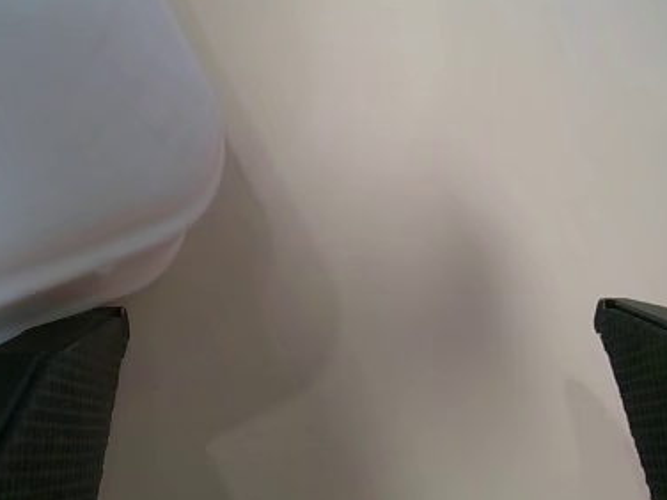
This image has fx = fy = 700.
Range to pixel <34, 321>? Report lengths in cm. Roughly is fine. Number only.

8

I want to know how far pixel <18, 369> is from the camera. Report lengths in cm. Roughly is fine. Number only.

7

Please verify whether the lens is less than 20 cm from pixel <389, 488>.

yes

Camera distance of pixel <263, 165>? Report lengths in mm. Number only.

113

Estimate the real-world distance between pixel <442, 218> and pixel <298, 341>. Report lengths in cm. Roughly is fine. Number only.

4

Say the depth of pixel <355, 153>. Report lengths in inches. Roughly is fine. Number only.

5

